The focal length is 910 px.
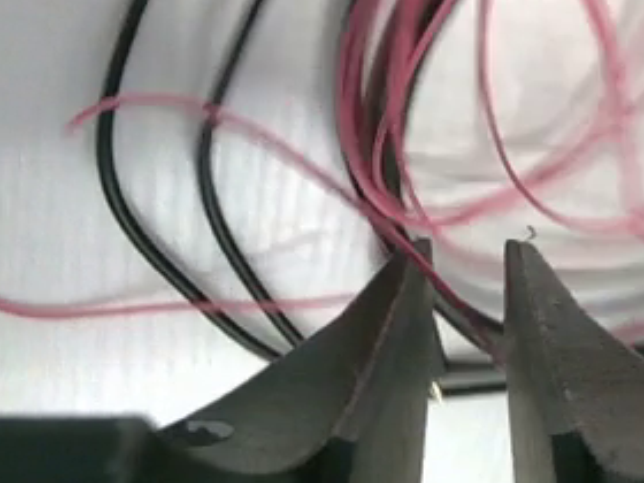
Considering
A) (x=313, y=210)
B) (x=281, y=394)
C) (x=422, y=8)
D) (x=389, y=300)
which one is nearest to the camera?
(x=281, y=394)

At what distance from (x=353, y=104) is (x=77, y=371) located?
0.274ft

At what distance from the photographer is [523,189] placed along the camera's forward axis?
0.211 metres

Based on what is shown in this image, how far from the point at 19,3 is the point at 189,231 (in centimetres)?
5.6

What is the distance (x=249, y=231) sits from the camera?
0.201 m

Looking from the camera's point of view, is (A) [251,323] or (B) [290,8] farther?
(A) [251,323]

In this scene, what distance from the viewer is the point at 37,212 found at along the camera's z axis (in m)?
0.190

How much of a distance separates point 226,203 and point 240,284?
0.020 m

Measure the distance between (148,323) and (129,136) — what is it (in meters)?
0.043

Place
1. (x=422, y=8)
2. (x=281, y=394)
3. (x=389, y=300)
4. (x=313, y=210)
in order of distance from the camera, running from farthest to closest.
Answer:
(x=313, y=210)
(x=422, y=8)
(x=389, y=300)
(x=281, y=394)

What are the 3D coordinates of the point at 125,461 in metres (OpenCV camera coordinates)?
(-0.007, 0.008, 0.035)

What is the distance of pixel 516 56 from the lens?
0.196 meters

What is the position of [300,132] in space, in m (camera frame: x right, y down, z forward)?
(-0.005, -0.023, 0.194)

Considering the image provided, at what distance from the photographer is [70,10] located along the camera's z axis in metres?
0.174

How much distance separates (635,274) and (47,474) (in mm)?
214

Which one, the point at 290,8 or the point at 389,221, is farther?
the point at 389,221

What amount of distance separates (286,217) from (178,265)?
0.082 ft

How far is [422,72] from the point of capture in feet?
0.626

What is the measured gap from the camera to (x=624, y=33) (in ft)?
0.652

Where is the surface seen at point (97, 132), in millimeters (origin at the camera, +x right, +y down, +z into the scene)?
(-44, -21, 184)

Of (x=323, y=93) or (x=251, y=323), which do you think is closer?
(x=323, y=93)

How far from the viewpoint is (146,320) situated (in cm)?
20.6

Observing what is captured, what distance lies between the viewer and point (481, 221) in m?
0.213
